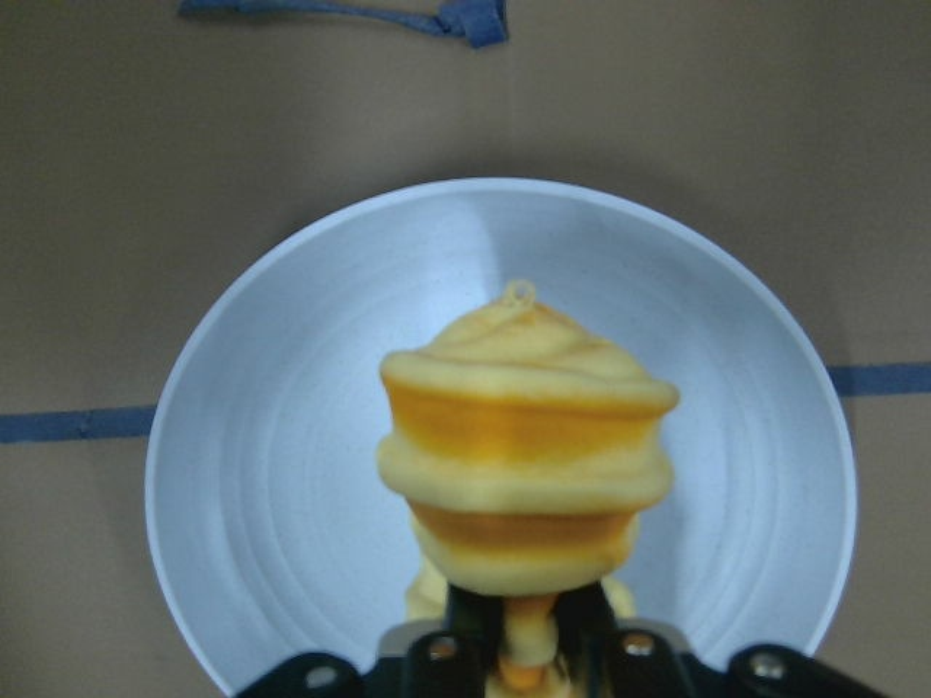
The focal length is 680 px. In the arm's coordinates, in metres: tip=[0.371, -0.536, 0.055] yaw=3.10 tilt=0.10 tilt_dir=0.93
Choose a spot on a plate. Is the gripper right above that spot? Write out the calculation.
Plate: at (282, 541)
Where the gripper would land: (518, 592)
Error right in the image ~ -0.076 m
Error up in the image ~ -0.015 m (measured parallel to the ground, though from here the point appears above the landing spot)
Image right, in the arm's axes = (cos(yaw), sin(yaw)) = (cos(3.10), sin(3.10)) = (-0.999, 0.042)
Image up, in the arm's axes = (-sin(yaw), cos(yaw)) = (-0.042, -0.999)
Move = error right * image right + error up * image up = -0.076 * (-0.999, 0.042) + (-0.015) * (-0.042, -0.999) = (0.077, 0.012) m
Target = tip + move = (0.371, -0.536) + (0.077, 0.012) = (0.448, -0.524) m
Distance to move = sqrt(0.077**2 + 0.012**2) = 0.078 m
Lined up (within 0.02 m)? 0.078 >= 0.02, so no
